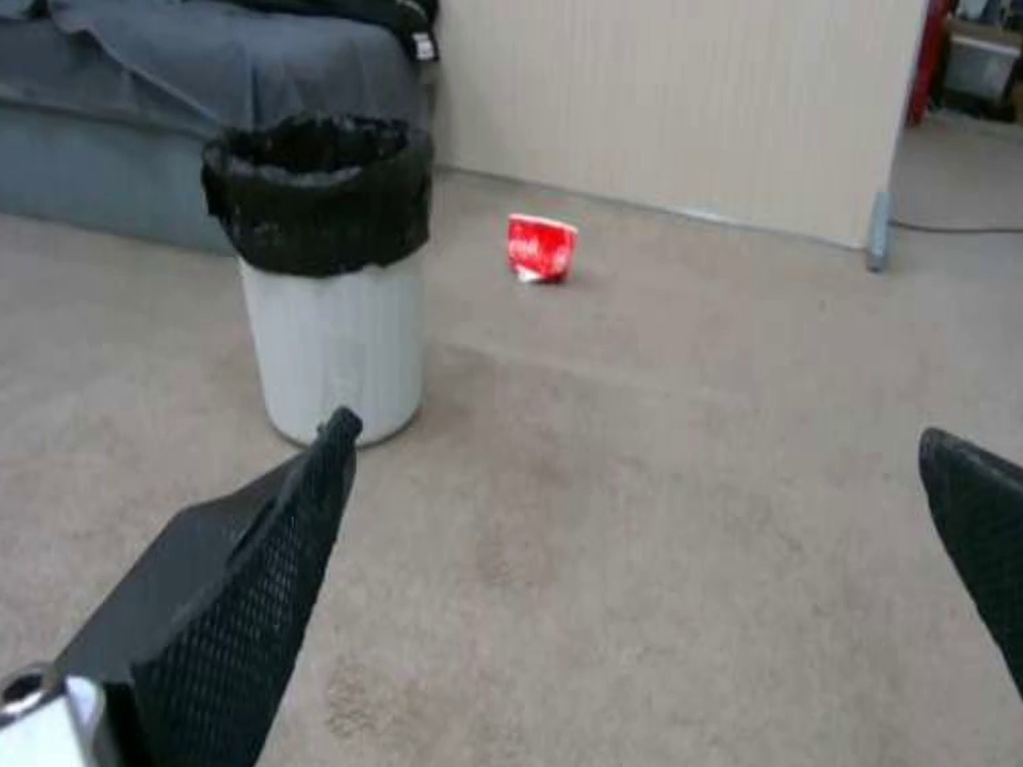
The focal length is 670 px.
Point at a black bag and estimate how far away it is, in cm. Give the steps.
Location: (317, 196)
Edge pixels: (206, 196), (429, 196)
Apparent span = 429 - 206 = 223 px
Actual span ≈ 23.3 cm
Distance from the camera = focal length * actual span / apparent span = 670 * 23.3 / 223 = 70.0 cm
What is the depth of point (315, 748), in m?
0.508
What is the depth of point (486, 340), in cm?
106.9
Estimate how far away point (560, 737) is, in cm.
53.1
